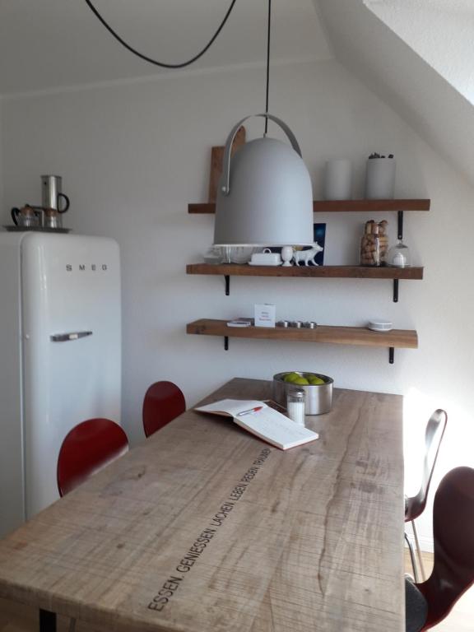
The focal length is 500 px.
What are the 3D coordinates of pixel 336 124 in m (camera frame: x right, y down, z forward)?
(0.52, -1.00, 2.63)

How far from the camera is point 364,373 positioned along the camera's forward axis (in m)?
2.70

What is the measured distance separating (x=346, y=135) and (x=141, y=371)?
5.98 ft

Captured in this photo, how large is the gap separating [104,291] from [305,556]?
2032mm

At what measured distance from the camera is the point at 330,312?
274 centimetres

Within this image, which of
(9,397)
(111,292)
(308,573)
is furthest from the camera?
(111,292)

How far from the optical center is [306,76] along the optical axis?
8.70 feet

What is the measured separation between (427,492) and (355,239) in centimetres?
130

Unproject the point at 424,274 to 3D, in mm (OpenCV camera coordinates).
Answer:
(957, -212, 2568)

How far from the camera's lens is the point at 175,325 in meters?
3.05

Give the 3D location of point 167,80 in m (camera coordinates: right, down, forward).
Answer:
(-0.41, -1.37, 2.93)

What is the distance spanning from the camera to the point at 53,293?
8.06ft

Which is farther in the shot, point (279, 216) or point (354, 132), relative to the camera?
point (354, 132)

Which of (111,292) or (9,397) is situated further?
(111,292)

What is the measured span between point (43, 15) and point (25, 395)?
1.71 metres

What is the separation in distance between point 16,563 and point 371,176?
7.05ft

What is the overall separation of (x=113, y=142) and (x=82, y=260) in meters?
0.88

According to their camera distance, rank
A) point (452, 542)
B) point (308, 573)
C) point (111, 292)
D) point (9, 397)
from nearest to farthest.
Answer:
1. point (308, 573)
2. point (452, 542)
3. point (9, 397)
4. point (111, 292)

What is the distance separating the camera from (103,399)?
9.29ft

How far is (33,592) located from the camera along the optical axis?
1.04 m

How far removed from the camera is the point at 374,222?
249cm

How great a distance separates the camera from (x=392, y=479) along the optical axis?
1.59 meters
